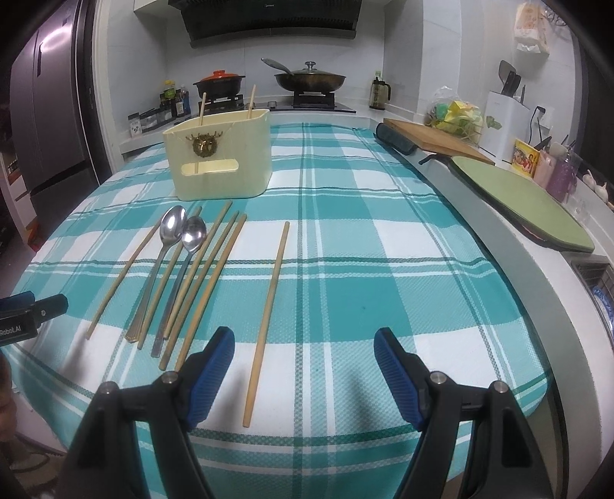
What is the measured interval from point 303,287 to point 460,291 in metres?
0.168

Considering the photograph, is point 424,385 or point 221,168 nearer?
point 424,385

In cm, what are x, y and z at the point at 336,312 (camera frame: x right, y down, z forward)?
(2.9, 4.0, 19.9)

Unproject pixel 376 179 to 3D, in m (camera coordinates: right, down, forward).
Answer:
(0.136, -0.160, 0.402)

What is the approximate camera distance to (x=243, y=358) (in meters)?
0.167

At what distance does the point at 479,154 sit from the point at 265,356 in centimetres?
61.5

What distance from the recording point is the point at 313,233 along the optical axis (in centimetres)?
28.1

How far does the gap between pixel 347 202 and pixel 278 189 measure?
0.371 ft

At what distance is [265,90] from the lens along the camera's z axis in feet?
3.434

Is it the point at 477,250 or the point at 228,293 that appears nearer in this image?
the point at 228,293

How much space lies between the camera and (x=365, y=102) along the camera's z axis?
1.093 metres

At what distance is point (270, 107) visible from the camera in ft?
2.595

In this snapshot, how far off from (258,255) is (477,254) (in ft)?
0.925

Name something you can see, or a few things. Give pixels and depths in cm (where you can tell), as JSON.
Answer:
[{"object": "green mat", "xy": [526, 200]}, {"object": "cream utensil holder", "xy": [220, 157], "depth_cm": 29.8}, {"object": "cutting board", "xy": [433, 139], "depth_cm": 41.6}, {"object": "pan", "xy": [309, 78], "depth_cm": 72.6}]

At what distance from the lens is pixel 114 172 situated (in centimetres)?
69.1

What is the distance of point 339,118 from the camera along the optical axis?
0.699 meters

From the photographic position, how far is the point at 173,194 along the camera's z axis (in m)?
0.373

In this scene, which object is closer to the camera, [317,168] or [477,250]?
[477,250]
